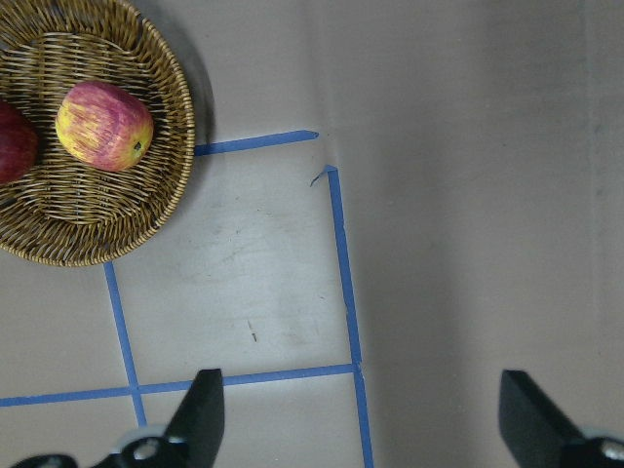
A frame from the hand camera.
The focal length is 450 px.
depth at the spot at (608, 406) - 45.2 centimetres
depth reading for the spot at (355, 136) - 42.1 centimetres
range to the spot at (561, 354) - 44.5 centimetres
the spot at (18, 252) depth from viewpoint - 42.2 centimetres
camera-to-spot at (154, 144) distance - 42.6 centimetres
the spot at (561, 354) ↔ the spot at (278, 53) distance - 39.8 centimetres
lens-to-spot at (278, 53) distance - 41.2 centimetres
